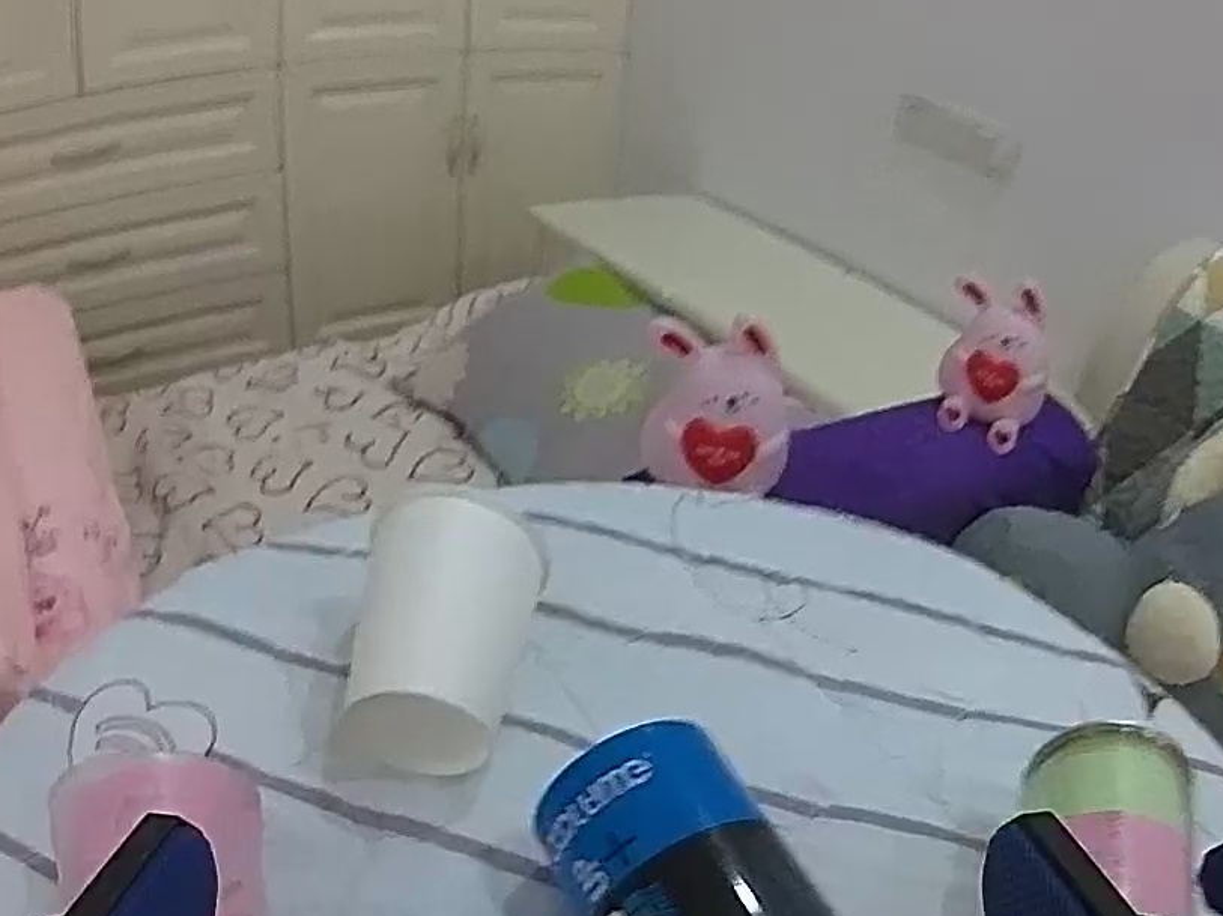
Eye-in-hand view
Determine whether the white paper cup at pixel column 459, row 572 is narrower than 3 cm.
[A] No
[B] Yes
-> A
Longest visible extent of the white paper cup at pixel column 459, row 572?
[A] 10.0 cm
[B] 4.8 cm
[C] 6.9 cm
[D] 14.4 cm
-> A
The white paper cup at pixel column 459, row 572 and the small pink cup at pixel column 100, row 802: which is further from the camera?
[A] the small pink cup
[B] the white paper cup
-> B
